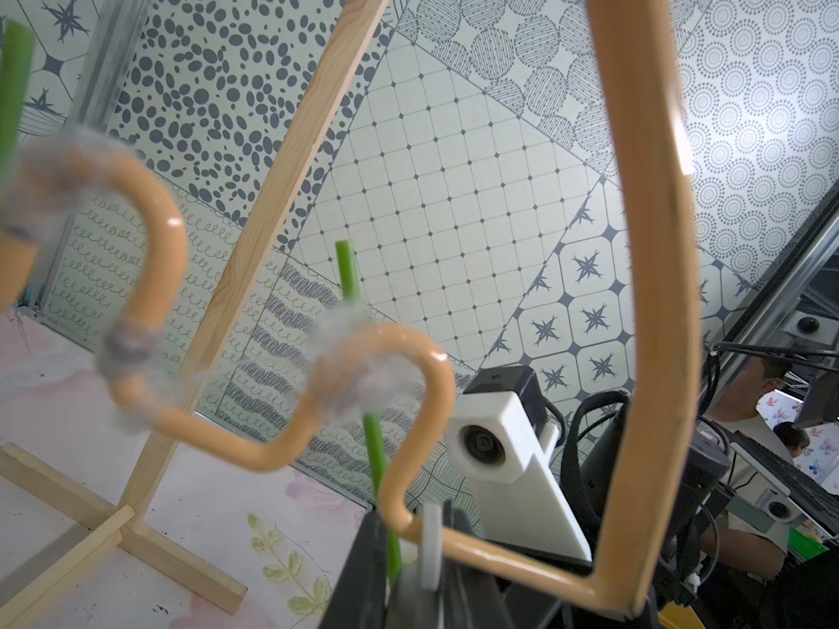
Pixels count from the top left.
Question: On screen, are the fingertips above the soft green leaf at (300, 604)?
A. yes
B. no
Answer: A.

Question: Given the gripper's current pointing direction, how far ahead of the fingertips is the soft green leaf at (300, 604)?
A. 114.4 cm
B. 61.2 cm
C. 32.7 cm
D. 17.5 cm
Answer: D.

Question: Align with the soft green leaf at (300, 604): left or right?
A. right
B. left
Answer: B.

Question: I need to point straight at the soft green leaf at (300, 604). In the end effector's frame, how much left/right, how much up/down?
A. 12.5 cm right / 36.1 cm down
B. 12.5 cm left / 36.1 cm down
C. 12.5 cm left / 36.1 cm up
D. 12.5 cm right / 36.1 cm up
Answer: B.

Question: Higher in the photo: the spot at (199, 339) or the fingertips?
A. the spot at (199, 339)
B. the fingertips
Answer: A.

